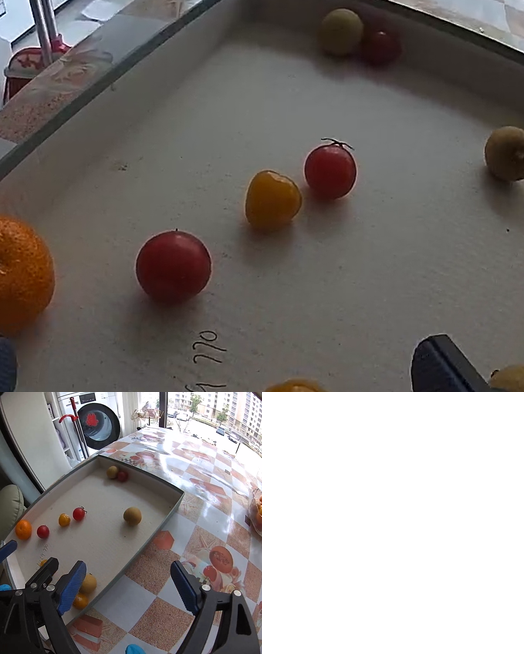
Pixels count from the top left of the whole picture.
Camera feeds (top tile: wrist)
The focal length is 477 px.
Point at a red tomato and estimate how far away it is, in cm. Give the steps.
Location: (173, 266)
Opposite edges: (145, 294), (200, 240)
Size in the image = √((200 − 145)² + (294 − 240)²) = 77 px
Real size ≈ 2.4 cm
Distance from the camera = focal length × real size ÷ size in the image = 477 × 2.4 ÷ 77 = 14.9 cm
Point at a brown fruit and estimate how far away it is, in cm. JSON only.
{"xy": [511, 154], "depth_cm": 17.9}
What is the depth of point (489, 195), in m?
0.19
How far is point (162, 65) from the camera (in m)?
0.21
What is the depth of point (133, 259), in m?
0.16
